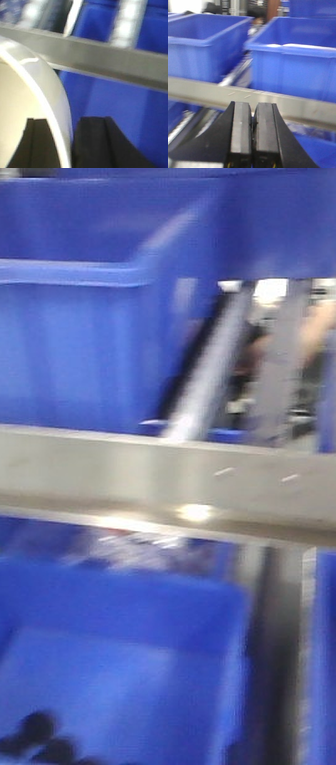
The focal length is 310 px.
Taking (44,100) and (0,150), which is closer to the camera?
(44,100)

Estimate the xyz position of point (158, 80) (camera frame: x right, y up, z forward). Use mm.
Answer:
(106, 6, 448)

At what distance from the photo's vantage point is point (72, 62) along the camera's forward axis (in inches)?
17.94

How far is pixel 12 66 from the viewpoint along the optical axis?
96mm

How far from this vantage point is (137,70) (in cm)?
44.4

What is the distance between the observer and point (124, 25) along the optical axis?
470 millimetres

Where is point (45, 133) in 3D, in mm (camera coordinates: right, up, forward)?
(-13, -16, 101)

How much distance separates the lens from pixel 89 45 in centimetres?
43.1

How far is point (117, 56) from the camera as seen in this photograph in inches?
17.21

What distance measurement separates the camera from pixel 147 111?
0.955m

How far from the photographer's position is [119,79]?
46.9cm

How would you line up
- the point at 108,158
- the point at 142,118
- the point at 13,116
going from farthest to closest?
the point at 142,118 > the point at 13,116 > the point at 108,158

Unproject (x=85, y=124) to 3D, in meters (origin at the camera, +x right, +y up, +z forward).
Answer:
(0.001, -0.014, 0.106)

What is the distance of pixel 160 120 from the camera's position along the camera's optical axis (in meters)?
0.939

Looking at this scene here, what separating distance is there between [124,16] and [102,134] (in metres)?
0.398

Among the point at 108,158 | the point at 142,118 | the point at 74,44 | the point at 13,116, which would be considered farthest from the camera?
the point at 142,118

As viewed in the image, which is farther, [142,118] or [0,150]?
[142,118]

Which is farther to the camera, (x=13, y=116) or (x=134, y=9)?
(x=134, y=9)

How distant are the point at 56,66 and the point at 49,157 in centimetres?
37.5

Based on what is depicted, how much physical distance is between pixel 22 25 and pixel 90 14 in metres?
0.608

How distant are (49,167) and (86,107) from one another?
87.7 centimetres

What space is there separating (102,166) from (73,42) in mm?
348

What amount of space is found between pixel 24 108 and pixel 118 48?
0.929ft
